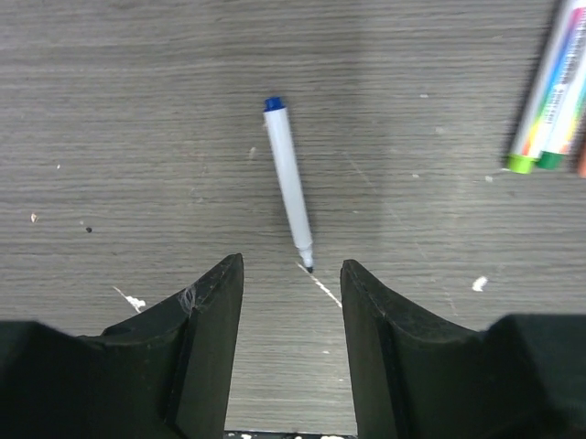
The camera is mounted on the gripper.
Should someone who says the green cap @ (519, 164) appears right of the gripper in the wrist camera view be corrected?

no

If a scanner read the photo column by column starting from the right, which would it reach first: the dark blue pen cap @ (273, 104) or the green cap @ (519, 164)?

the green cap

